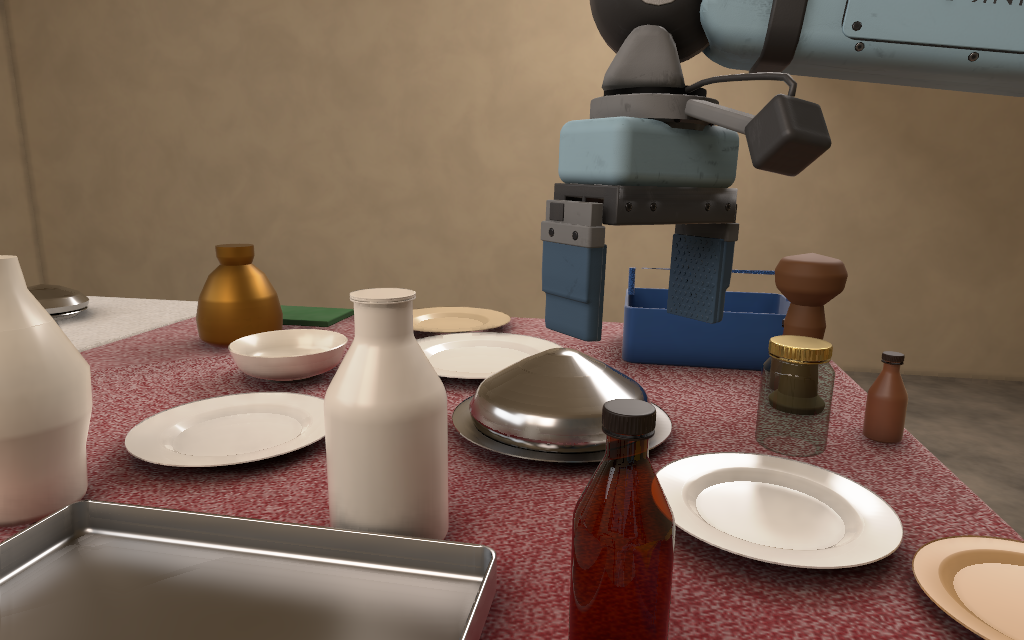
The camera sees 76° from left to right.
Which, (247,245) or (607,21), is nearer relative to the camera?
(607,21)

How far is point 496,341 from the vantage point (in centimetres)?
122.9

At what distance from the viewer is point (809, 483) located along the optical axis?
2.179ft

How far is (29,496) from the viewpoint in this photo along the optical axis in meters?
0.589

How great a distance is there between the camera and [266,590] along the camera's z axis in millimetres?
497

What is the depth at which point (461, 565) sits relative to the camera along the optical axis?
1.678 feet

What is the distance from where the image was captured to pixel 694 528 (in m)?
0.569

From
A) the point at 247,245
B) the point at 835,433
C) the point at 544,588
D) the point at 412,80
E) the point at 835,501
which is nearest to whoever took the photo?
the point at 544,588

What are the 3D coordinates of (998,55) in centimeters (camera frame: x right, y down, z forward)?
(22.0, -12.0, 29.5)

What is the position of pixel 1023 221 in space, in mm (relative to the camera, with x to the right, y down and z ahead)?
(2720, -524, 3464)

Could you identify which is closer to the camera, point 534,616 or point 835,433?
point 534,616

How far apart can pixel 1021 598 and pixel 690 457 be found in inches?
11.66

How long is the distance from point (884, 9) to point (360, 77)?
4.053 metres

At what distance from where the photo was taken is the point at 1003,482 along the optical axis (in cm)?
239.8

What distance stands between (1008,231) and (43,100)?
5982 mm

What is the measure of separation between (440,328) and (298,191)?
3196 millimetres

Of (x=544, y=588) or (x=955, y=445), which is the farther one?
(x=955, y=445)

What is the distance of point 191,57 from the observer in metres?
4.143

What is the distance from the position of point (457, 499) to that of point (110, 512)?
30.7 cm

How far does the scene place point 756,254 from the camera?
375.1 cm

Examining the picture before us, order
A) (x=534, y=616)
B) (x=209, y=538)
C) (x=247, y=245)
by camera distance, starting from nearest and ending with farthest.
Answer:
(x=534, y=616) → (x=209, y=538) → (x=247, y=245)

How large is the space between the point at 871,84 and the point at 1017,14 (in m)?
3.766

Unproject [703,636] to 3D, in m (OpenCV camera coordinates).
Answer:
(0.135, 0.223, 0.459)
